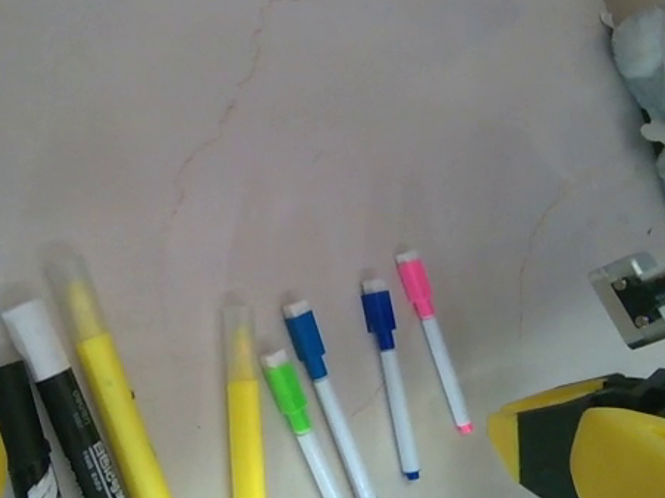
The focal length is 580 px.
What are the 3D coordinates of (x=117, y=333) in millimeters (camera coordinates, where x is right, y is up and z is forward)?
(-95, -38, 251)

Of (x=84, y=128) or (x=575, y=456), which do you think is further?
(x=84, y=128)

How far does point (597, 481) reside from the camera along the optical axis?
93 millimetres

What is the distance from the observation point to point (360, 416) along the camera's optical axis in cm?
32.4

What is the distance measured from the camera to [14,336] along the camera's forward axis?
0.218m

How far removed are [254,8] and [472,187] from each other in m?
0.200

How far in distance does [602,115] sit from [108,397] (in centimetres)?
53.0

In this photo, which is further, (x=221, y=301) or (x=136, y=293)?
(x=221, y=301)

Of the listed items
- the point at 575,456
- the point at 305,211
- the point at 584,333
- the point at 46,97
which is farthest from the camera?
the point at 584,333

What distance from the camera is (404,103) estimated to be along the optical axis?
404mm

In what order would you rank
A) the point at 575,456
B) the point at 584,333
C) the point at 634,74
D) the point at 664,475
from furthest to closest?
the point at 634,74 > the point at 584,333 > the point at 575,456 > the point at 664,475

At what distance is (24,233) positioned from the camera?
0.770 ft

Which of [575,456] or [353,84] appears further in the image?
[353,84]

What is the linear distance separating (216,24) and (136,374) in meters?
0.197

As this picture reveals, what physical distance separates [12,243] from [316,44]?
0.223 meters

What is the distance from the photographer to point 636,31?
585mm

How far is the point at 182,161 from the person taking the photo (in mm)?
289

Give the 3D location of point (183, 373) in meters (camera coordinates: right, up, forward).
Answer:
(-0.069, -0.058, 0.266)

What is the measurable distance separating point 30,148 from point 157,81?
7.5cm

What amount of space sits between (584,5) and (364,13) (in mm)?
335

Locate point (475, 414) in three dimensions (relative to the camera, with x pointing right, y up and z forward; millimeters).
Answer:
(89, -104, 380)

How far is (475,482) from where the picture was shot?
366 millimetres

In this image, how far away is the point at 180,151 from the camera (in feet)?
0.950
